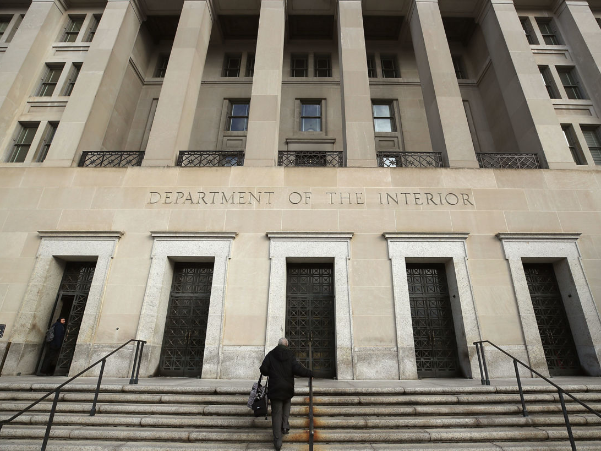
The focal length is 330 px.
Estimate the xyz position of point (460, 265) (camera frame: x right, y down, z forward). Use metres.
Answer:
(4.91, 1.21, 9.97)

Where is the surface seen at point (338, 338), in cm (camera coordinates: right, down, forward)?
(107, 317, 926)

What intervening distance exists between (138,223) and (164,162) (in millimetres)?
2348

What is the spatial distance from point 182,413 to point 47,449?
78.4 inches

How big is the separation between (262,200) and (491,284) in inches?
298

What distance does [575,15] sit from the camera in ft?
48.8

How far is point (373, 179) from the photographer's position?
11112 millimetres

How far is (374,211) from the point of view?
1070cm

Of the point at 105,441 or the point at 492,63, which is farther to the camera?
the point at 492,63

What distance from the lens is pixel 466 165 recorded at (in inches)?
447

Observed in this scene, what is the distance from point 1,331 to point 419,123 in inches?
689

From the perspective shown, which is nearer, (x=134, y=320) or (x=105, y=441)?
(x=105, y=441)

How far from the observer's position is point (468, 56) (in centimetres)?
1800

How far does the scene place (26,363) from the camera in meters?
9.60

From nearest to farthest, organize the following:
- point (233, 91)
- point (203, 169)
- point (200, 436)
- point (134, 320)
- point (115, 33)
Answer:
1. point (200, 436)
2. point (134, 320)
3. point (203, 169)
4. point (115, 33)
5. point (233, 91)

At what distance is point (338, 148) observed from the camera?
1549 cm

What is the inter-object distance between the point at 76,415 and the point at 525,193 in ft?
44.1

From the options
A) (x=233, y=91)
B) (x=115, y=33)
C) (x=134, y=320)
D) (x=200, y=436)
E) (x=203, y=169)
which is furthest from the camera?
(x=233, y=91)

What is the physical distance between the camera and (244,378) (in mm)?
8954

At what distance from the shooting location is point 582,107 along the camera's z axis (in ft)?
43.8

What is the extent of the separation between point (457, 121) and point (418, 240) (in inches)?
200

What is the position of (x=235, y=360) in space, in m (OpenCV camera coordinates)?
(-1.77, 3.71, 9.12)

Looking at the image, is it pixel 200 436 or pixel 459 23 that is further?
pixel 459 23
